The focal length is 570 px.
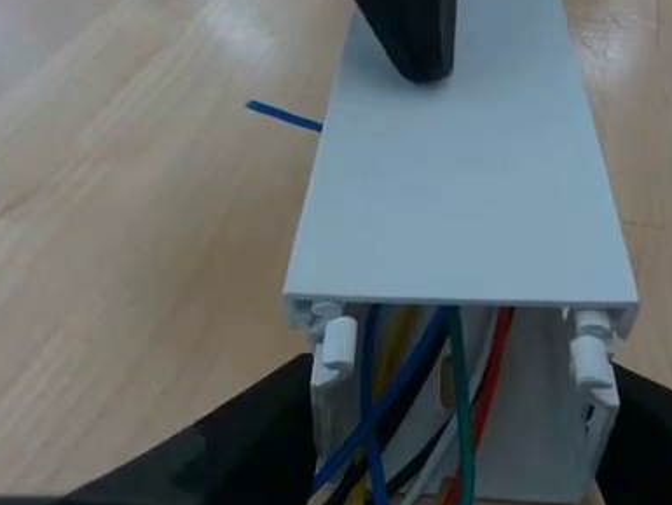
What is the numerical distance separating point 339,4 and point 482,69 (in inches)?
6.50

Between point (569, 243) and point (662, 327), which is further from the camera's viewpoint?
point (662, 327)

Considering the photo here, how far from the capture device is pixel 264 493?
0.072 meters

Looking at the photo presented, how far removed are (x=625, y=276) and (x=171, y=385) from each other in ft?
0.333

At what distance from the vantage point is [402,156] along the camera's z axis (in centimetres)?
9.6

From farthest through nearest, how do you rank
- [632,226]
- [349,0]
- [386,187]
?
[349,0]
[632,226]
[386,187]

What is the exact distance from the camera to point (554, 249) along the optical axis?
0.263ft

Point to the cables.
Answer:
(388, 423)

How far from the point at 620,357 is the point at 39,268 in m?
0.154

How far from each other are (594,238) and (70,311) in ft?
0.425

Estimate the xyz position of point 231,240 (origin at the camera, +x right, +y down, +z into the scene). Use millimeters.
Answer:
(-29, -3, 164)

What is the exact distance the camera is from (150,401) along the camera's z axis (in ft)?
0.432

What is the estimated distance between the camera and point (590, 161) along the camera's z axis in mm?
91

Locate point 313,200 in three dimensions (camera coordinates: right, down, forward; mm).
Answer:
(-3, -8, 92)

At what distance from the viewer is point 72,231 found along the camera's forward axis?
0.571ft

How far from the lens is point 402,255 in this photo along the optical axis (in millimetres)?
83

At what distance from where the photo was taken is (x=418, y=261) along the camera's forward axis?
0.269 ft

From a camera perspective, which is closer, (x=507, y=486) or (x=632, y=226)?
(x=507, y=486)
